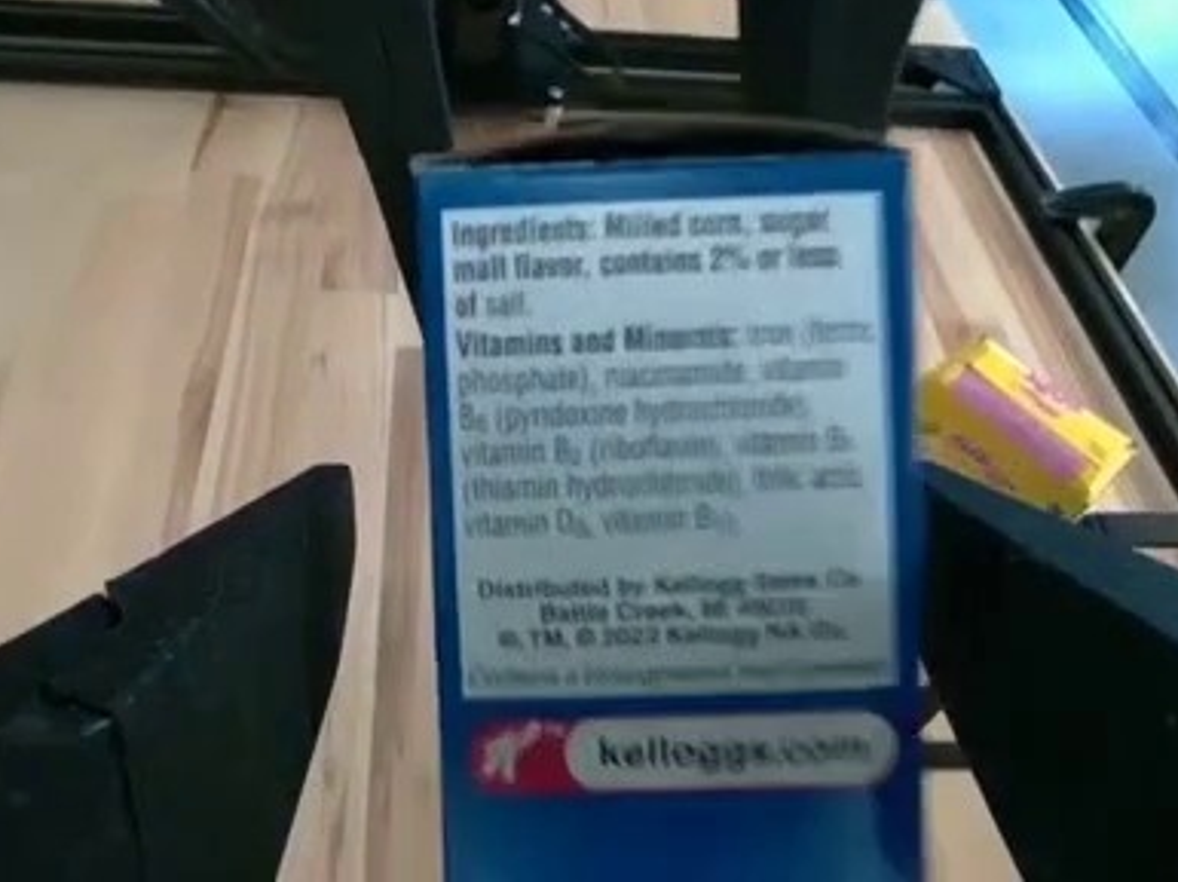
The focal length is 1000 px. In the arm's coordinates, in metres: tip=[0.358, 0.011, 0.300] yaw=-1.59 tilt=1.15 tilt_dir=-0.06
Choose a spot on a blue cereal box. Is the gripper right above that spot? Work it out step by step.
Blue cereal box: pixel (665, 298)
Spot straight below the gripper: (635, 501)
Gap right in the picture ~ -0.003 m
Gap up in the picture ~ -0.004 m
Picture right, in the arm's axes = (cos(yaw), sin(yaw)) = (cos(-1.59), sin(-1.59)) = (-0.019, -1.000)
Picture up, in the arm's axes = (-sin(yaw), cos(yaw)) = (1.000, -0.019)
Move = gap right * picture right + gap up * picture up = -0.003 * (-0.019, -1.000) + (-0.004) * (1.000, -0.019) = (-0.004, 0.003) m
Target = tip + move = (0.358, 0.011) + (-0.004, 0.003) = (0.354, 0.014) m
Length of the move = sqrt((-0.004)**2 + 0.003**2) = 0.005 m
Lined up (within 0.02 m)? 0.005 < 0.02, so yes
